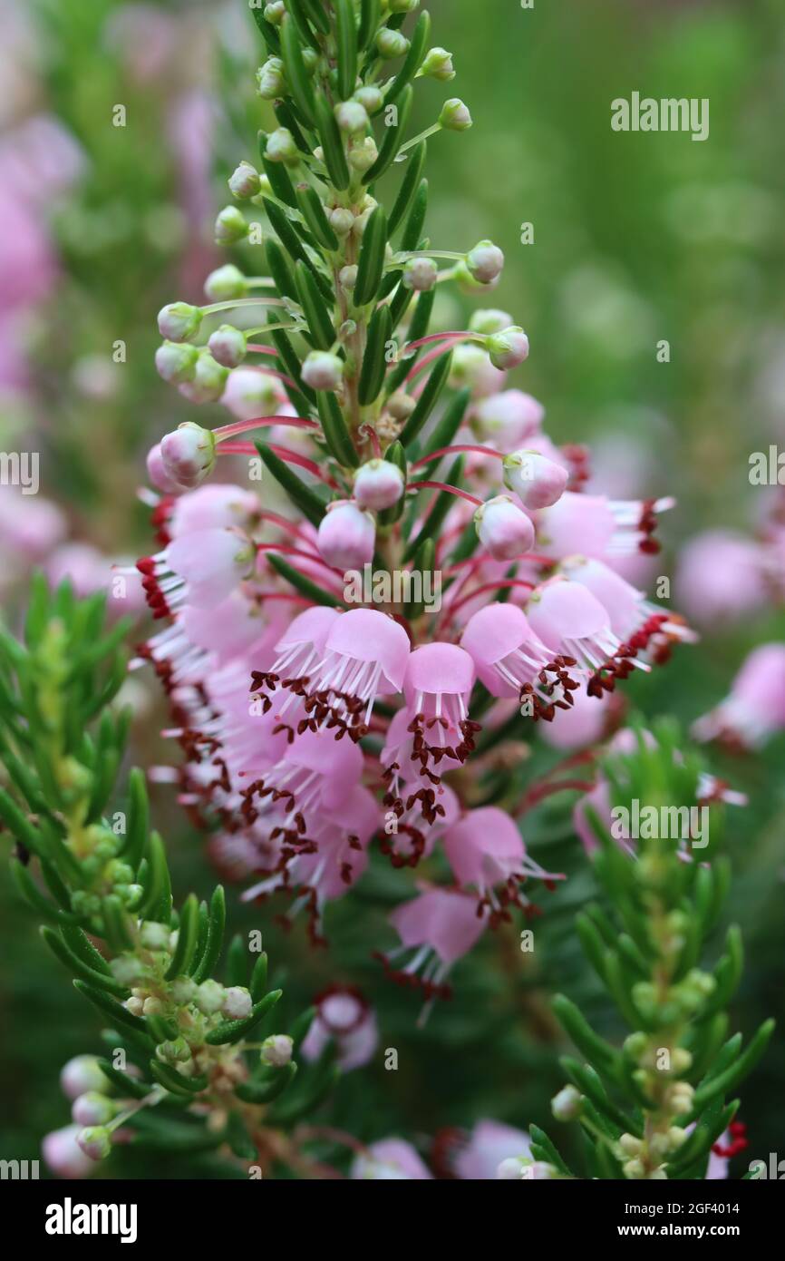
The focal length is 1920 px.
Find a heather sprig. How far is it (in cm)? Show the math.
Pixel: (655, 980)
Edge pixels: (652, 1177), (667, 723)
Span in the image = sqrt((667 - 652)**2 + (1177 - 723)**2) = 454 px
True span ~ 2.0 cm
Depth = focal length * true span / span in the image = 1920 * 2.0 / 454 = 8.5 cm
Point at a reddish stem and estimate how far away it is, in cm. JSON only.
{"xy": [261, 425], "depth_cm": 8.8}
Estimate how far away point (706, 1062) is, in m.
0.083
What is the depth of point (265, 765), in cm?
8.9
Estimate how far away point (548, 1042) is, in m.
0.110
